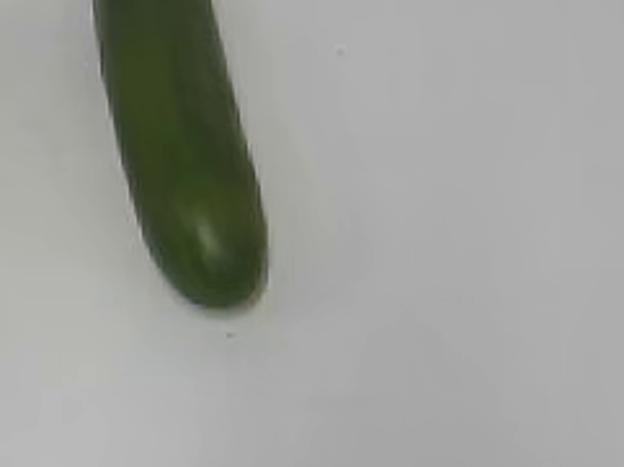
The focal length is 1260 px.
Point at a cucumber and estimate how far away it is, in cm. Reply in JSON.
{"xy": [192, 179], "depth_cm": 38.7}
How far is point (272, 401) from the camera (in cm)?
38.9
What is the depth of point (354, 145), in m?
0.451
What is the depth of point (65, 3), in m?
0.484
